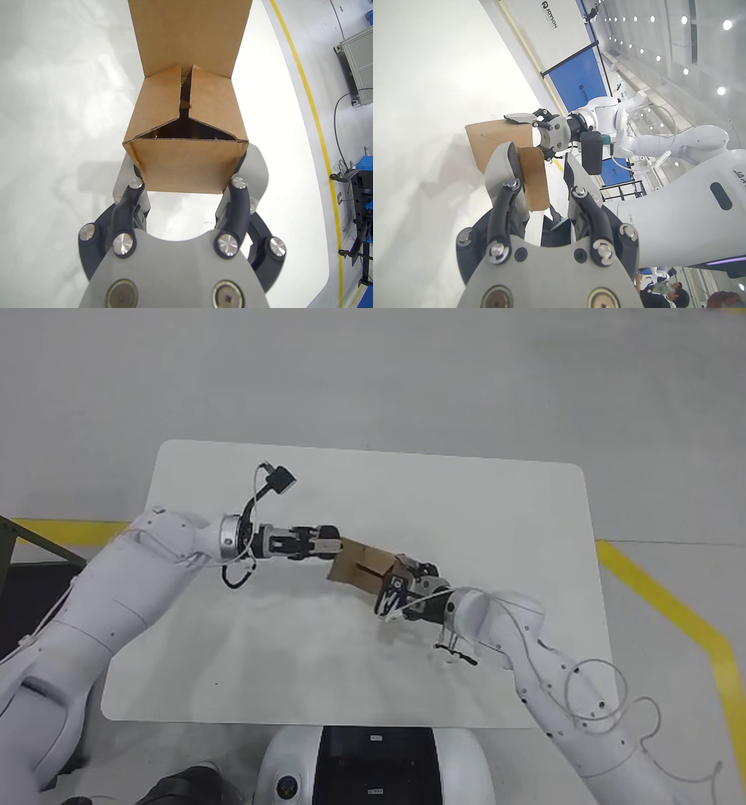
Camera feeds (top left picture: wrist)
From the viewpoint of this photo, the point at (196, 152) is 8.4 centimetres away.
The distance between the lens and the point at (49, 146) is 16.4 centimetres.
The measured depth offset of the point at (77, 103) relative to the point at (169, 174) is 7.5 centimetres.
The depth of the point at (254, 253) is 6.8 centimetres.
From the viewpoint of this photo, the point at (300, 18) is 150.2 centimetres away.
